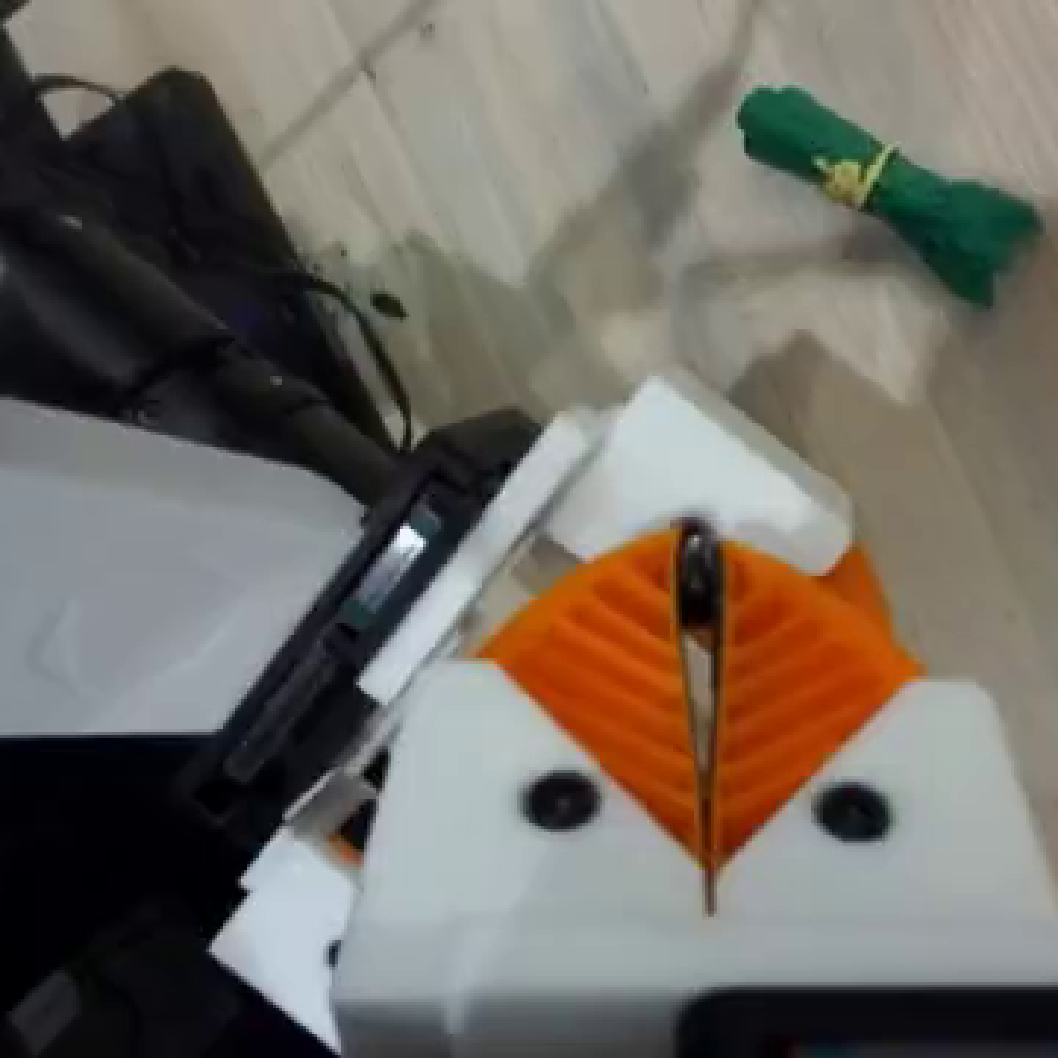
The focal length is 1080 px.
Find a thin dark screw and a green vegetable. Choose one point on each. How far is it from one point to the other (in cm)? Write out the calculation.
Thin dark screw: at (697, 583), depth ≈ 18.1 cm
Green vegetable: at (883, 183), depth ≈ 33.8 cm
Offset in the image plane ≈ 13.0 cm
Depth offset = 33.8 - 18.1 = 15.7 cm
Distance = √(offset in the image plane² + depth offset²) = √(13.0² + 15.7²) = 20.4 cm
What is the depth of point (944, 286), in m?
0.36
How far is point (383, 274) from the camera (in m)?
0.41
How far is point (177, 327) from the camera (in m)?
0.24
